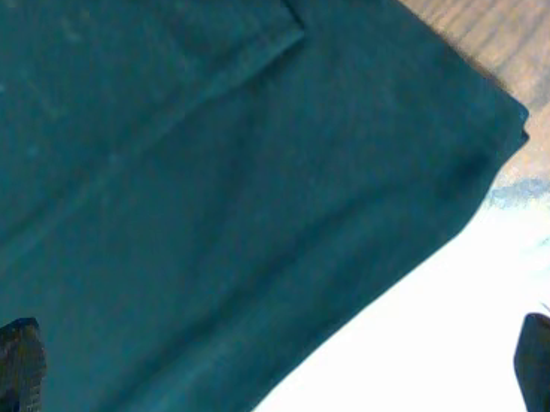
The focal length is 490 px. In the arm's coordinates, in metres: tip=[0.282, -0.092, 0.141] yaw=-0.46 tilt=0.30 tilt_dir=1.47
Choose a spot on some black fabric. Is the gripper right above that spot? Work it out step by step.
Black fabric: pixel (152, 141)
Going straight down, the gripper lands at: (309, 204)
Gap right in the picture ≈ -0.080 m
Gap up in the picture ≈ 0.031 m
Picture right, in the arm's axes = (cos(yaw), sin(yaw)) = (cos(-0.46), sin(-0.46)) = (0.896, -0.444)
Picture up, in the arm's axes = (-sin(yaw), cos(yaw)) = (0.444, 0.896)
Move = gap right · picture right + gap up · picture up = -0.080 · (0.896, -0.444) + 0.031 · (0.444, 0.896) = (-0.058, 0.063) m
New position = tip + move = (0.282, -0.092) + (-0.058, 0.063) = (0.224, -0.029) m
Length of the move = √((-0.058)² + 0.063²) = 0.086 m
Lined up (within 0.02 m)? 0.086 ≥ 0.02, so no
